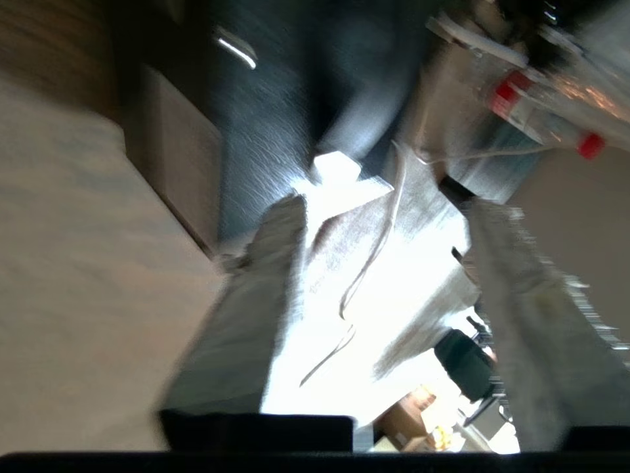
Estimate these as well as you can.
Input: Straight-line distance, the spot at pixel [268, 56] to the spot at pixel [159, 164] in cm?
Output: about 11.8 cm
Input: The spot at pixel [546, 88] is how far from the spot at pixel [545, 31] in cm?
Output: about 6.2 cm
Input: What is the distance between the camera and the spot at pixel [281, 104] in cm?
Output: about 21.9 cm
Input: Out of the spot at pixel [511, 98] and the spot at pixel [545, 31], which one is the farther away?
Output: the spot at pixel [511, 98]
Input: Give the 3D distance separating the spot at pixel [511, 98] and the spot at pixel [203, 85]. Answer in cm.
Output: about 41.9 cm
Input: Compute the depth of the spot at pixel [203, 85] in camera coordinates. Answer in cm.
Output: about 19.7 cm
